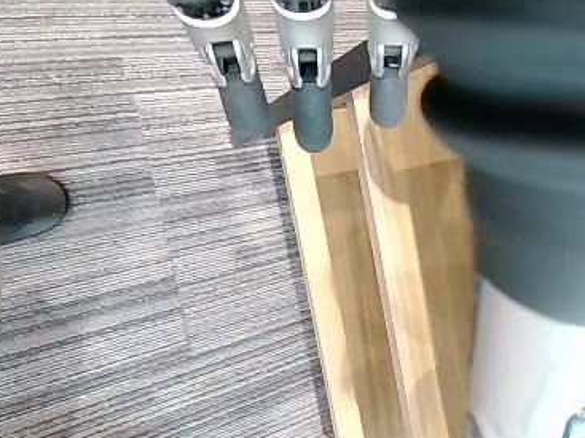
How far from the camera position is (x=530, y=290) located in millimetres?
58

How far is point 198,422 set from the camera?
1.846 ft

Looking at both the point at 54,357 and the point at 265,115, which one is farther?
the point at 54,357

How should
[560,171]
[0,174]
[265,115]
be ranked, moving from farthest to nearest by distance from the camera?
[0,174] > [265,115] > [560,171]

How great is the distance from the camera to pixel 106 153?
516 millimetres

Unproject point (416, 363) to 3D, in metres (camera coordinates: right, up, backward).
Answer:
(0.086, -0.100, -0.326)

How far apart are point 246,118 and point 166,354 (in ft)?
1.42

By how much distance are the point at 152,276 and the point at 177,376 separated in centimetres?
11.7

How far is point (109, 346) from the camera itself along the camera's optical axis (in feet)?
1.73

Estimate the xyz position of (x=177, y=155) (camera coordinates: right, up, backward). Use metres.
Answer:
(-0.125, 0.071, -0.540)

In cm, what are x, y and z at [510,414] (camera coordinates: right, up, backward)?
(3.2, -2.9, -6.8)

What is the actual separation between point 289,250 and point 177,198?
146mm

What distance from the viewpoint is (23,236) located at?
1.550 ft

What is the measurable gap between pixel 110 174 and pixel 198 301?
0.548ft

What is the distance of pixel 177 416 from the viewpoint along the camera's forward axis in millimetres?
554

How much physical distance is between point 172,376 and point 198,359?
0.03 metres

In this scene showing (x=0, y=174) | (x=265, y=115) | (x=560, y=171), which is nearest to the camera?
(x=560, y=171)

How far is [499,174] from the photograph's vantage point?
2.08 inches

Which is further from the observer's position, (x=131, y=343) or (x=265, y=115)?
(x=131, y=343)

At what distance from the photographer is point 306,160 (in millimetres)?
484

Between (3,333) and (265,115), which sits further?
(3,333)

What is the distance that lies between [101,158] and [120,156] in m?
0.02

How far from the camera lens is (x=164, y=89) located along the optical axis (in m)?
0.53
